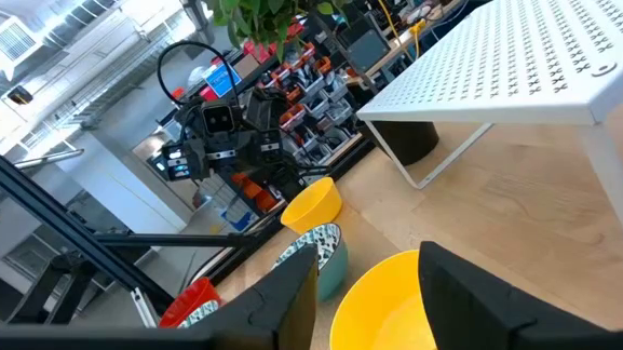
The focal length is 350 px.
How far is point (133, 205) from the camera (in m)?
4.687
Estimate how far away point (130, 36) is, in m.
3.682
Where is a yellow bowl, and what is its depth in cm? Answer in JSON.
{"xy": [312, 210], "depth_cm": 57.5}
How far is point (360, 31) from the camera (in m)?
2.455
